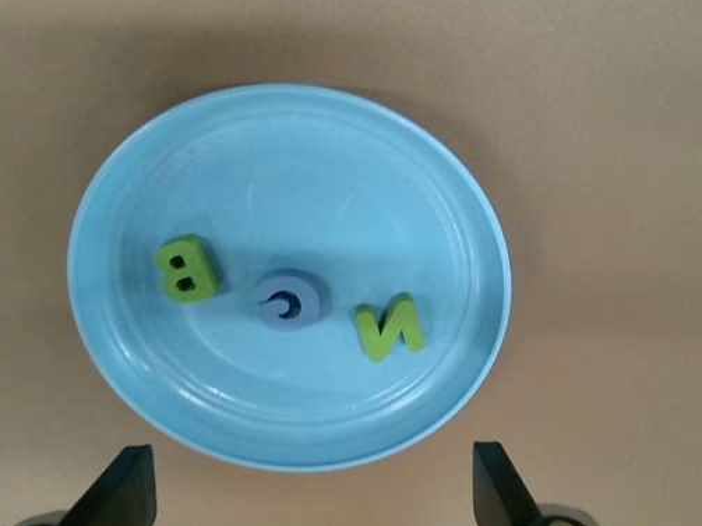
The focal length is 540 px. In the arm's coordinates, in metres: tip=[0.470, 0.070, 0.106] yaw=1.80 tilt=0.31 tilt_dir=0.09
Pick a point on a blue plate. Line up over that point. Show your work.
Blue plate: pixel (292, 170)
Going straight down, the gripper lands at: (334, 287)
Offset right in the picture ≈ -0.017 m
Offset up in the picture ≈ 0.058 m
Picture right, in the arm's axes = (cos(yaw), sin(yaw)) = (cos(1.80), sin(1.80)) = (-0.227, 0.974)
Picture up, in the arm's axes = (-sin(yaw), cos(yaw)) = (-0.974, -0.227)
Move = offset right × picture right + offset up × picture up = -0.017 × (-0.227, 0.974) + 0.058 × (-0.974, -0.227) = (-0.053, -0.030) m
Target = tip + move = (0.470, 0.070) + (-0.053, -0.030) = (0.417, 0.040) m
Length of the move = √((-0.053)² + (-0.030)²) = 0.061 m
Lined up before moving (within 0.02 m)? 0.061 ≥ 0.02, so no
